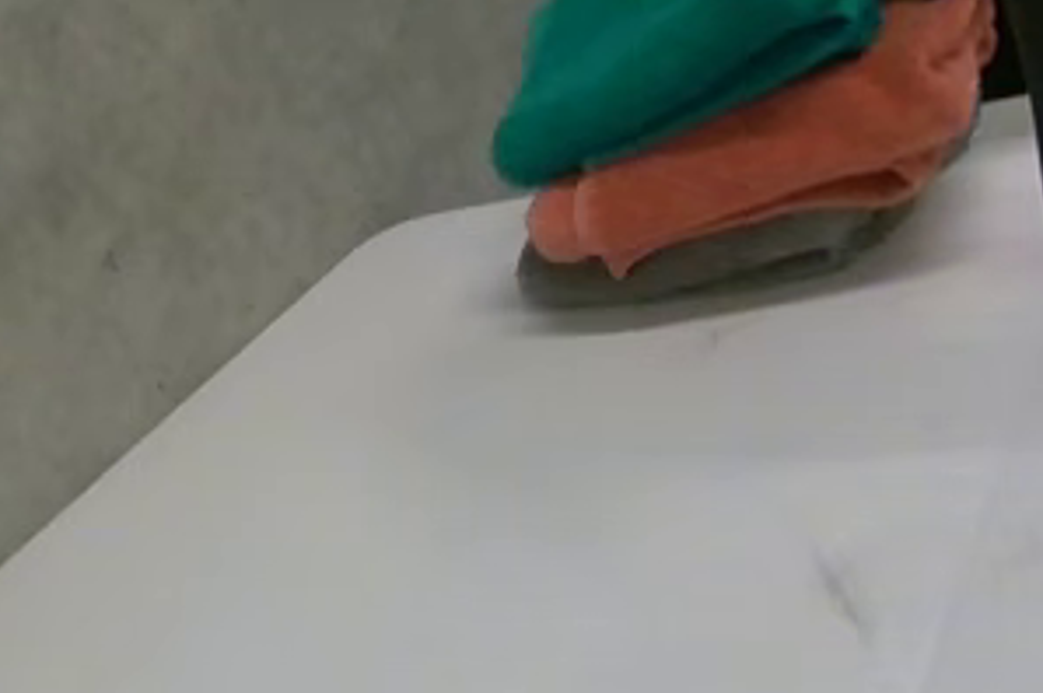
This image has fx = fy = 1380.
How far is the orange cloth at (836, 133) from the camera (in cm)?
64.2
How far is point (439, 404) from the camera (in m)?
0.718
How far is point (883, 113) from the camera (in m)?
0.588
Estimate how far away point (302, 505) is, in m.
0.680
